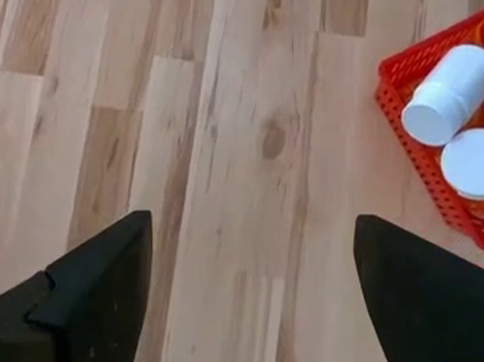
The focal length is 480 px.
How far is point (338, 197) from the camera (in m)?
0.387
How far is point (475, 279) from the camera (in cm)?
7.3
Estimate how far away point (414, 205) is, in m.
0.387
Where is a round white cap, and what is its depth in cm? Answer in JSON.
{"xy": [480, 161], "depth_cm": 30.0}
